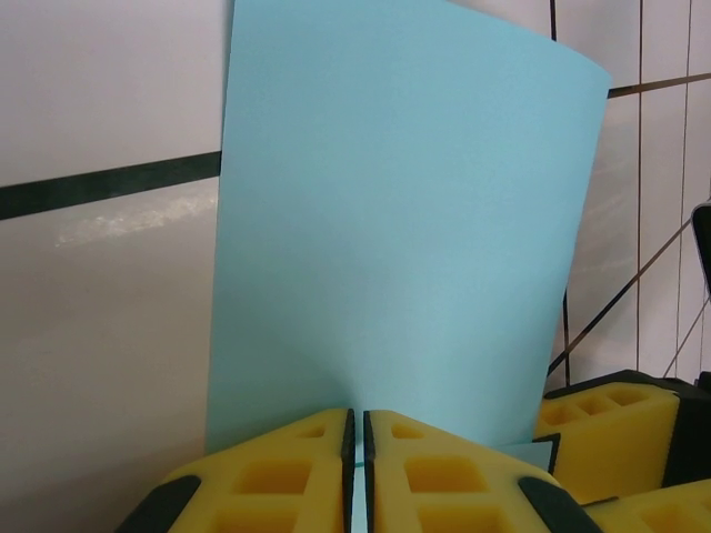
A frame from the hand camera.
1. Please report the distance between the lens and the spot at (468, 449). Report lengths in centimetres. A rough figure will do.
7 cm
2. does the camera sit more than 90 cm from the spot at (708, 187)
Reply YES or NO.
NO
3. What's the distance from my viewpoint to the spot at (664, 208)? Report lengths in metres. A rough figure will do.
0.28 m
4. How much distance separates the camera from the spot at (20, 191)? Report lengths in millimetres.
56 mm
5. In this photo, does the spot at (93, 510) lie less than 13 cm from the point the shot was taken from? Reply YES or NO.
YES
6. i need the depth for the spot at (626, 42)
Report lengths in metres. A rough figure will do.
0.20 m
